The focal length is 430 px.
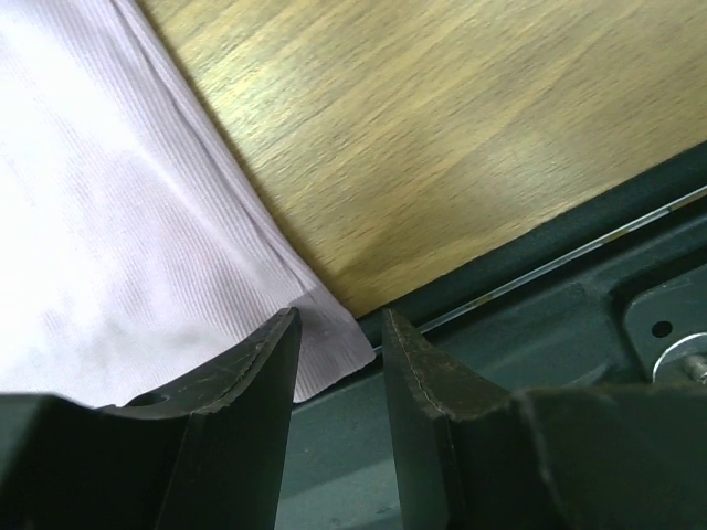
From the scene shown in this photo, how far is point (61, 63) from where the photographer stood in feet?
0.429

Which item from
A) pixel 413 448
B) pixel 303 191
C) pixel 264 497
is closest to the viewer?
pixel 413 448

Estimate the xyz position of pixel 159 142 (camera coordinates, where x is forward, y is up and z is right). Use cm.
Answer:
(13.8, 4.1, -6.3)

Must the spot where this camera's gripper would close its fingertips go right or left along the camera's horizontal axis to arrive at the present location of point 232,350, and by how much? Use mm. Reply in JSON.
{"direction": "left", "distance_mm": 24}

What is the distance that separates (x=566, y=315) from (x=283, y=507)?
14.7 centimetres

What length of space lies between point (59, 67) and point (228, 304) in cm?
9.1

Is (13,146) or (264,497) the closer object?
(264,497)

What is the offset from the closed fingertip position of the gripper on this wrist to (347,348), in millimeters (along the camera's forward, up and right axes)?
(11, -12, 2)

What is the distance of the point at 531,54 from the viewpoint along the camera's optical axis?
118 mm

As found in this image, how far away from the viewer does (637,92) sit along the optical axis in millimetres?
119

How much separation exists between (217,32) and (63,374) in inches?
5.56

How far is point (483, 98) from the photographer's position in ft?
0.406

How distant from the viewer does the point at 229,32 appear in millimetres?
124

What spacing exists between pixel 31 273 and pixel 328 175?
0.386 ft

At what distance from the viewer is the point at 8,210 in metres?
0.152

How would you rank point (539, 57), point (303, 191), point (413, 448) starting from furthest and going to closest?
point (303, 191)
point (539, 57)
point (413, 448)

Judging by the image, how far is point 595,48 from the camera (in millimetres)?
116

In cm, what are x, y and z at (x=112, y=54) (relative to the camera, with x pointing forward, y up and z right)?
(12.9, 6.5, -7.4)

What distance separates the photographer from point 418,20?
0.387 feet

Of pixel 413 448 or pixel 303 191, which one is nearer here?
pixel 413 448

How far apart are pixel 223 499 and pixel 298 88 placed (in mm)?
108

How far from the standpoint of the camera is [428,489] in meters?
0.066

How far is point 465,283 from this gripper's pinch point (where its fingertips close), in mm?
45

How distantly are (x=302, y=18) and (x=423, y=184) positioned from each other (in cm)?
5.9

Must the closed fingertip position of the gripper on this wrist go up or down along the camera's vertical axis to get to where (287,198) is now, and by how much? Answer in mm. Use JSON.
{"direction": "up", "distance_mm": 40}

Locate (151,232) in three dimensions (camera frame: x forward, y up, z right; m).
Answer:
(0.150, 0.014, -0.071)

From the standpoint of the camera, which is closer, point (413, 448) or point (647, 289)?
point (413, 448)
